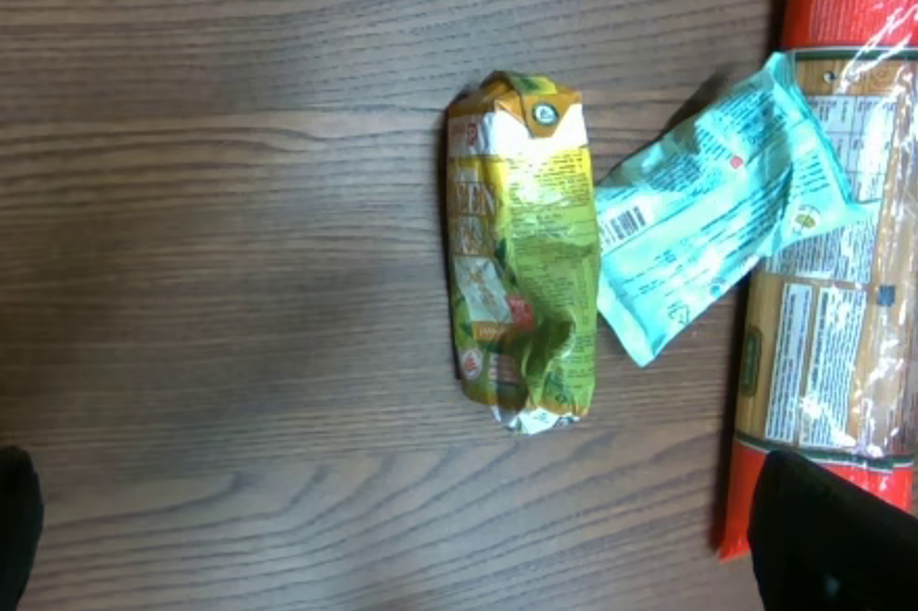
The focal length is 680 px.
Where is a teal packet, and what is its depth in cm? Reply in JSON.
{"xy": [731, 190], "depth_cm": 29.1}
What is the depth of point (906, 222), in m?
0.293
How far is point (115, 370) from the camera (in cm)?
29.8
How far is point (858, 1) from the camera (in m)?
0.285
